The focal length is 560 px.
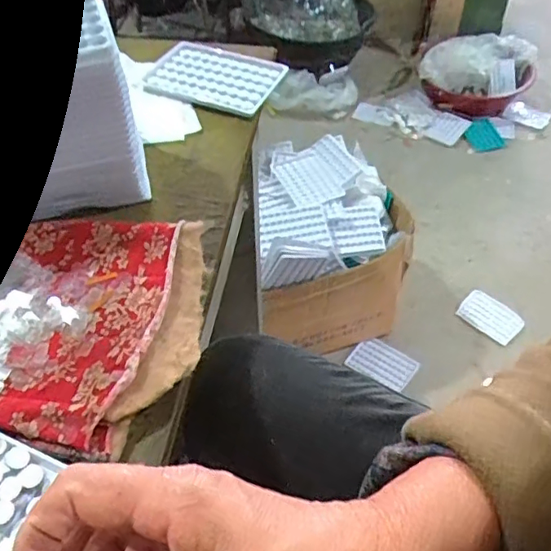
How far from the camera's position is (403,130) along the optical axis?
166.6 centimetres

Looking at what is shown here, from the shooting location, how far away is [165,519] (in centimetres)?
19.3

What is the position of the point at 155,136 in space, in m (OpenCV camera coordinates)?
(-0.110, -0.127, 0.509)

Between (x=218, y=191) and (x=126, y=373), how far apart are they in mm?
189

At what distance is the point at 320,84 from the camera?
5.460ft

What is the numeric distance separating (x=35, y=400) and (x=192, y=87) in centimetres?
34.2

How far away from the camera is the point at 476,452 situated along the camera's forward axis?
0.226m

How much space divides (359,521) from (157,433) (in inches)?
6.31

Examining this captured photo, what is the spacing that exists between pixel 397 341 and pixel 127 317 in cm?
90.9

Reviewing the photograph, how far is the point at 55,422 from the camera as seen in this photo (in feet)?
1.041

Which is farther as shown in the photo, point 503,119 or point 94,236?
point 503,119

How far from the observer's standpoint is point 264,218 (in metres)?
0.944

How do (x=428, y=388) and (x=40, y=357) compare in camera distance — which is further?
(x=428, y=388)

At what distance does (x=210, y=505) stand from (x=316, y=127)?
5.585ft

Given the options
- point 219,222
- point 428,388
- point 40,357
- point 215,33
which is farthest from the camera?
point 215,33

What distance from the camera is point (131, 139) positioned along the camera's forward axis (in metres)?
0.409

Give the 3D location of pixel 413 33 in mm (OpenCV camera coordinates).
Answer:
(445, -779, 1790)

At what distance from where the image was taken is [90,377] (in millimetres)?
334

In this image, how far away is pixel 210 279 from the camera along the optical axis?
390 millimetres

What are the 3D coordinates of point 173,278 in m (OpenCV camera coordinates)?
(-0.070, 0.002, 0.380)

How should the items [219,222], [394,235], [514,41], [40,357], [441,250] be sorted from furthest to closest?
[514,41], [441,250], [394,235], [219,222], [40,357]

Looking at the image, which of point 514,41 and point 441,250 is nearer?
point 441,250

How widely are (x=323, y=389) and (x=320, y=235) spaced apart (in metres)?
0.547
